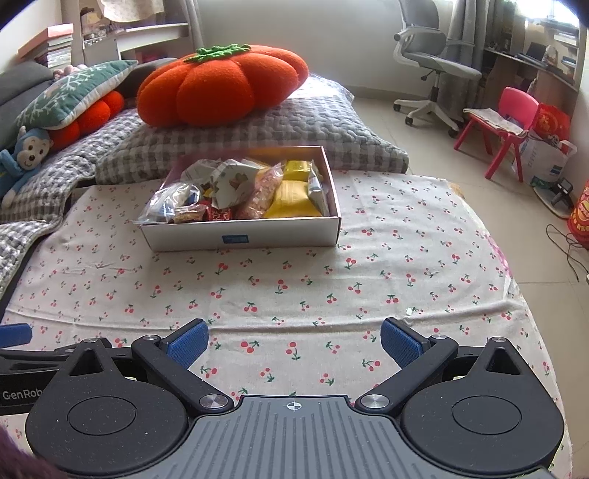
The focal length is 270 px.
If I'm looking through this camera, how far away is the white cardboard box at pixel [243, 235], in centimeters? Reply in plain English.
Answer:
Seen from the camera, the white cardboard box at pixel [243, 235] lies at a depth of 32.5 cm.
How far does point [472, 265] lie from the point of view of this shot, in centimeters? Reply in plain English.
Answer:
Along the camera's viewing axis, point [472, 265] is 32.1 cm out.
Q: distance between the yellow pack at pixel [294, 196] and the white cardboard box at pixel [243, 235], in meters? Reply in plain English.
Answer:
From the yellow pack at pixel [294, 196] to the white cardboard box at pixel [243, 235] it is 0.079 m.
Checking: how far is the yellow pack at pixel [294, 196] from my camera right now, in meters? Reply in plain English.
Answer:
Seen from the camera, the yellow pack at pixel [294, 196] lies at a depth of 0.335 m.
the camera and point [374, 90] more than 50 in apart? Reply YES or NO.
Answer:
YES
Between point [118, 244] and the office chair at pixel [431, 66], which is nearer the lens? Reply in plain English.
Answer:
Of the office chair at pixel [431, 66] and point [118, 244], nearest the camera position is point [118, 244].
